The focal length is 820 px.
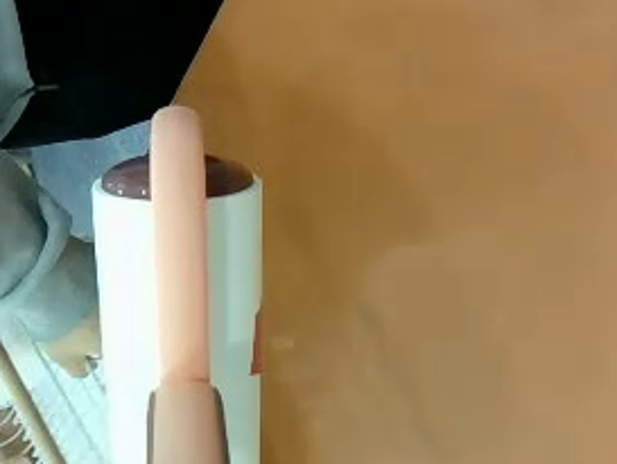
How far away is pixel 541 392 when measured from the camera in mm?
465

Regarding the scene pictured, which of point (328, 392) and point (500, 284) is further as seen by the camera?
point (328, 392)

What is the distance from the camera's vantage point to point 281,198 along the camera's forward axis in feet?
1.97

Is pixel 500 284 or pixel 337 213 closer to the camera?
pixel 500 284

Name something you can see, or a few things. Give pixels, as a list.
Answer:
- lint roller (179,284)

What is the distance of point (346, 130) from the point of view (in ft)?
1.75

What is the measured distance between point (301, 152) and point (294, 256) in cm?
8.2

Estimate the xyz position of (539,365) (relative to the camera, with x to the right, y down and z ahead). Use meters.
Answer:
(0.135, 0.075, 0.461)

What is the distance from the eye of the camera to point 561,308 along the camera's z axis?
1.451ft

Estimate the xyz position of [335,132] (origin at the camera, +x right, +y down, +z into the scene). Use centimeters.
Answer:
(1.9, -6.6, 54.2)

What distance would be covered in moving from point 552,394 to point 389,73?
21.3 cm

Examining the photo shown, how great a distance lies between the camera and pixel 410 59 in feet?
1.57

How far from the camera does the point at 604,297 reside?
0.42m

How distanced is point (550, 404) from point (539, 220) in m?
0.11

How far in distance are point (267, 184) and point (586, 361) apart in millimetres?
272

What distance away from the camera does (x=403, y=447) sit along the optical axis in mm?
564

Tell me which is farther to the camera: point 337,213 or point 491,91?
point 337,213

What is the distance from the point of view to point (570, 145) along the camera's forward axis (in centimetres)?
41.5
